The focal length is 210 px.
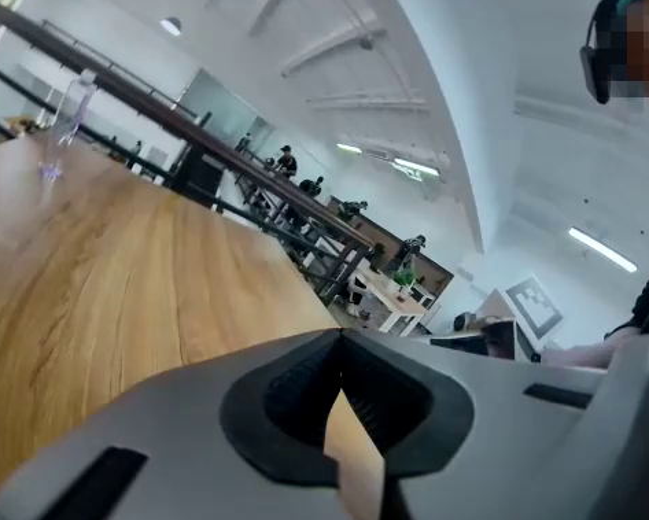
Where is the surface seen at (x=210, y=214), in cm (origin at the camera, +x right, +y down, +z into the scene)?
(-43.5, -16.1, 72.6)

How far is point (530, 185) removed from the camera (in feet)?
7.669

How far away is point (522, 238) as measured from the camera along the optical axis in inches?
117.90

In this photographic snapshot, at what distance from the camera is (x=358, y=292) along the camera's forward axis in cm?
291.2

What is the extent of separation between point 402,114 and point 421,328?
13.600 ft

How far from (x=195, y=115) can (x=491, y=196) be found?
6625mm

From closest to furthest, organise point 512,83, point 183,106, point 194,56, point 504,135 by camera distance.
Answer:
point 512,83 → point 504,135 → point 194,56 → point 183,106

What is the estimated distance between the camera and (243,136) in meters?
5.050

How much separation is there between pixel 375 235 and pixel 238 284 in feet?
14.799

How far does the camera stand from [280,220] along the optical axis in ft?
9.172

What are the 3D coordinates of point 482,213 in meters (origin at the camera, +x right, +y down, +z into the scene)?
(2.124, -0.571, 2.282)

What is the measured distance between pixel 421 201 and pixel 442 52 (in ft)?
13.028

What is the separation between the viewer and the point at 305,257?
2.283 meters

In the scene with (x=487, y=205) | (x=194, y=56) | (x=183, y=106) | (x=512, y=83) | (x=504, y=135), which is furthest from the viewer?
(x=183, y=106)

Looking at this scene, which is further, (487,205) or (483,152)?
(487,205)

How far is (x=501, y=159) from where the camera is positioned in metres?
1.844

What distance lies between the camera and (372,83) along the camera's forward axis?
113.98 inches

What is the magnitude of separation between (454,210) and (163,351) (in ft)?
16.286

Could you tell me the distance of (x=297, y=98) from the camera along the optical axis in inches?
180.53

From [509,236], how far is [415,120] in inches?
116.33

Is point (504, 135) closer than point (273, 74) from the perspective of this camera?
Yes

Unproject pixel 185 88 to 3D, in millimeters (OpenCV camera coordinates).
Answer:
(-3567, -4048, 3544)

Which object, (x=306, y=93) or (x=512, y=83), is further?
(x=306, y=93)
